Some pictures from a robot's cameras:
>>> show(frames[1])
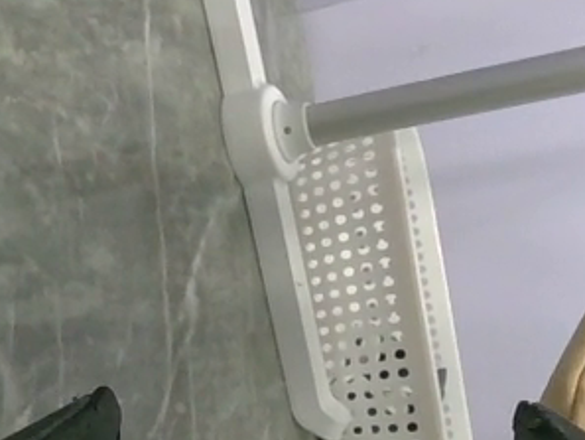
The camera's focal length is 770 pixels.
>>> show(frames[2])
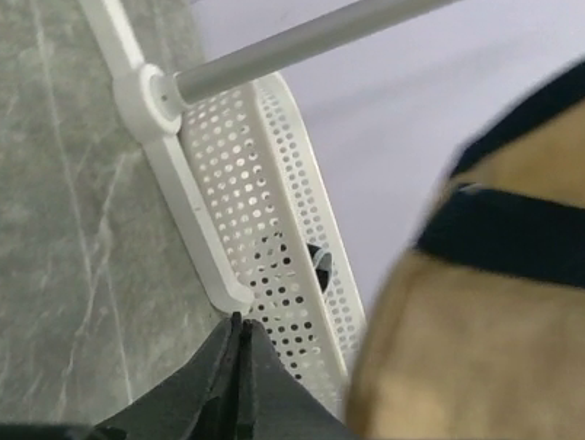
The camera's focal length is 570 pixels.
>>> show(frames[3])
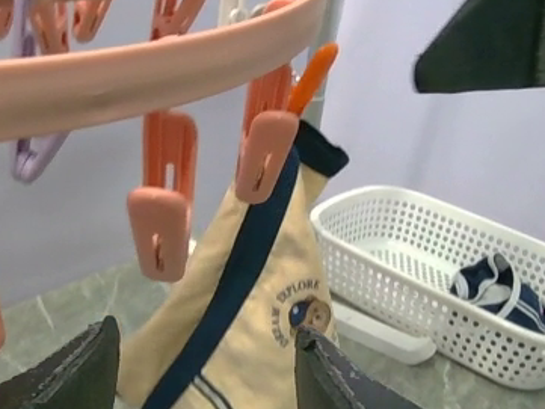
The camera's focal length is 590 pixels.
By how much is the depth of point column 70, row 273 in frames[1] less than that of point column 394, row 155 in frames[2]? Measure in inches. 18
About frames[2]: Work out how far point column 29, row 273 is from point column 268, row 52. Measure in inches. 9
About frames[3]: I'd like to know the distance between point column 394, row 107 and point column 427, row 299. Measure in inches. 14
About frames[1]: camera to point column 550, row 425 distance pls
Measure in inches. 5
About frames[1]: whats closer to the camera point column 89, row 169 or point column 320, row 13 point column 89, row 169
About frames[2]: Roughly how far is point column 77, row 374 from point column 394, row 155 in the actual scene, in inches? 21
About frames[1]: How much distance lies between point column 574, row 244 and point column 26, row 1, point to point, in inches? 22
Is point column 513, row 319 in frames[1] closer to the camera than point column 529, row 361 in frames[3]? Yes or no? No
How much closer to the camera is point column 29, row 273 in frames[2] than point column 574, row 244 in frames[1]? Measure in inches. 17
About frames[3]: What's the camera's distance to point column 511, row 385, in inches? 25
